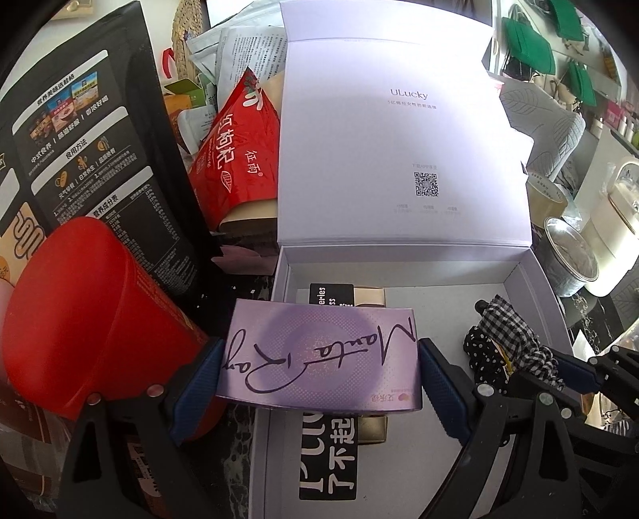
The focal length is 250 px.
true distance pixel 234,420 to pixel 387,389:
5.1 inches
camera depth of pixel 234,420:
6.1 inches
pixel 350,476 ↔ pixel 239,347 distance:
3.1 inches
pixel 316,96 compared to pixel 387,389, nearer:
Pixel 387,389
